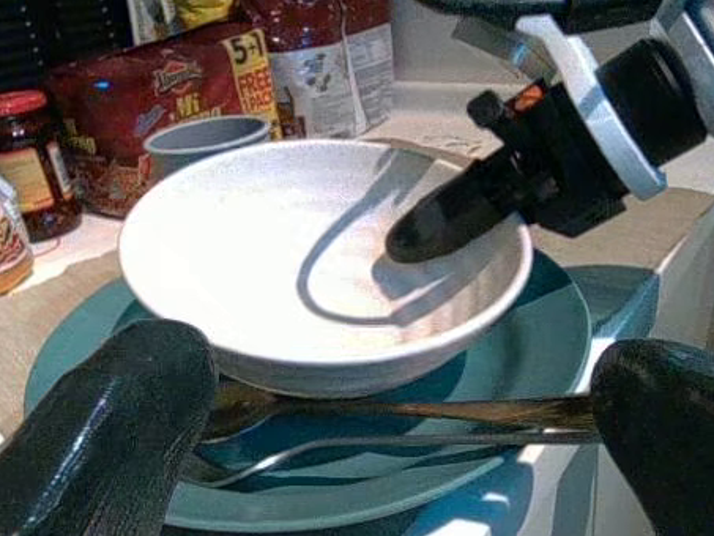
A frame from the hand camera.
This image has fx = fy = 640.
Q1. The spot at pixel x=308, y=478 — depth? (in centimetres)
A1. Around 22 centimetres

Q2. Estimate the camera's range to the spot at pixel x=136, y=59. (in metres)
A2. Around 0.49 metres

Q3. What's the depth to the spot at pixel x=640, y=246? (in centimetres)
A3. Around 39 centimetres

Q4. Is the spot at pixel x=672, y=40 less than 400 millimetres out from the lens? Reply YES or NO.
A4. YES

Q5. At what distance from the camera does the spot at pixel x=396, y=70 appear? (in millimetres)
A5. Around 719 millimetres

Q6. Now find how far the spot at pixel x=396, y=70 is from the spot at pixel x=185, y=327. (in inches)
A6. Around 26 inches

